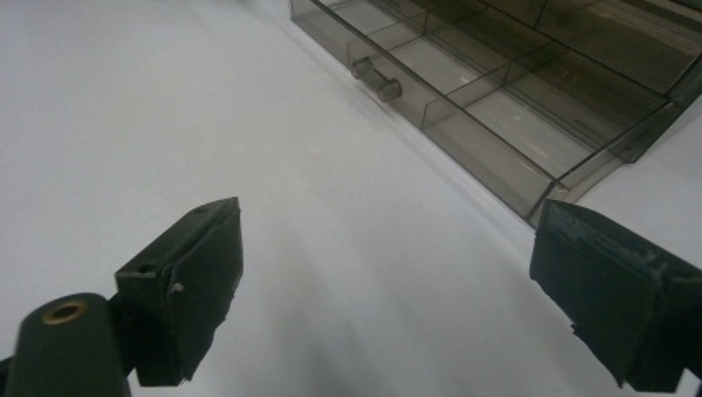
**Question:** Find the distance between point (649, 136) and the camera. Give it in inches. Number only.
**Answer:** 6.8

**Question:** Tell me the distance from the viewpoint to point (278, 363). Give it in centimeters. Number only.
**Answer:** 12.6

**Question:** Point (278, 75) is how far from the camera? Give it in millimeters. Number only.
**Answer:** 228

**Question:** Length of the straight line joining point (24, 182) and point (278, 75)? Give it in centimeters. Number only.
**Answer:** 14.4

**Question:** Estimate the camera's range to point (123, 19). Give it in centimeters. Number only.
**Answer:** 26.9

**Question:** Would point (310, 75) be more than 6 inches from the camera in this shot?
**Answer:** yes

